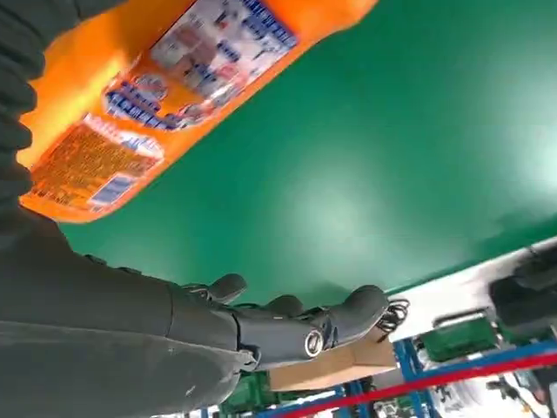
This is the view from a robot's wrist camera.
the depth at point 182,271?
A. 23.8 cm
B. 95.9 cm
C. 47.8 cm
C.
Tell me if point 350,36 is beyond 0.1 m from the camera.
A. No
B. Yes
B.
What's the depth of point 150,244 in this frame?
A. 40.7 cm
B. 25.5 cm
A.
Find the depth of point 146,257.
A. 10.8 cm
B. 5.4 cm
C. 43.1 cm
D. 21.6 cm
C.
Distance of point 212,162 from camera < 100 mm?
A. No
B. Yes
A.
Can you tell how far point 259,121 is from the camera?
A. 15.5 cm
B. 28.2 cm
B.
